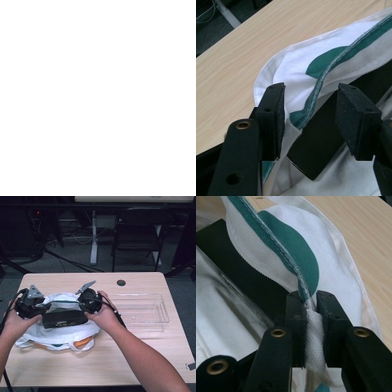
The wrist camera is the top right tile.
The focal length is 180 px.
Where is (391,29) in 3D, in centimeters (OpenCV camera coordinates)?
(7.1, -4.9, 12.6)

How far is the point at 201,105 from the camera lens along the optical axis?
344 mm

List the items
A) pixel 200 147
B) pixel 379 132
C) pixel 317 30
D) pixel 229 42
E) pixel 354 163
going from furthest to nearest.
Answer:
1. pixel 229 42
2. pixel 317 30
3. pixel 200 147
4. pixel 354 163
5. pixel 379 132

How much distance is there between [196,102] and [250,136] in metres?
0.332

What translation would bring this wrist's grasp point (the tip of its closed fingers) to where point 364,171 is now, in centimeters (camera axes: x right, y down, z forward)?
(7.0, 7.9, 9.3)

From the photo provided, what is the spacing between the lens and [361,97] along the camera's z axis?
90 mm

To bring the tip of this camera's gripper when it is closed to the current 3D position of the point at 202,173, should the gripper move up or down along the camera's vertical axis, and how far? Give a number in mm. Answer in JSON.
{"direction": "down", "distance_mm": 20}

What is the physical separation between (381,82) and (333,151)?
0.329ft

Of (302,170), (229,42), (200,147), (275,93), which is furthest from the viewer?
(229,42)

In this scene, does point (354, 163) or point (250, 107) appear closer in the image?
point (354, 163)

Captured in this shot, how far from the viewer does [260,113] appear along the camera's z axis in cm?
7.9

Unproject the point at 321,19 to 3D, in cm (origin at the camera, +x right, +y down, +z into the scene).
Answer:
(5.7, -16.3, 36.4)

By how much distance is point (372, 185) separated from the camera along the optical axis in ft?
0.651

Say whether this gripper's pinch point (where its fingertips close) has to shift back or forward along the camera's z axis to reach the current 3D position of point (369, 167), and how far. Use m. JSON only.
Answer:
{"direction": "forward", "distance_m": 0.093}

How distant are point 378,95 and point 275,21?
290 millimetres

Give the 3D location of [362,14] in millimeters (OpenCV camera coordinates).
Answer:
(134, -164, 342)

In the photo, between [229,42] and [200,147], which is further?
[229,42]

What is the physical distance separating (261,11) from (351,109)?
0.413m

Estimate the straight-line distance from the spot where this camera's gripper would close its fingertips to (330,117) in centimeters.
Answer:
9.8

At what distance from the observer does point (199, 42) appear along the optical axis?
1500mm

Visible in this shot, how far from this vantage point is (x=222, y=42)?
410mm

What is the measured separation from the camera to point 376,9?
338 millimetres

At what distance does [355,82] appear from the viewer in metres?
0.216

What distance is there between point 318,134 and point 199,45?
159.1cm

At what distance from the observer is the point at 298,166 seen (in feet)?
0.629

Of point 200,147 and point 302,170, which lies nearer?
point 302,170

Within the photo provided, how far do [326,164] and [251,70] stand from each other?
237 millimetres
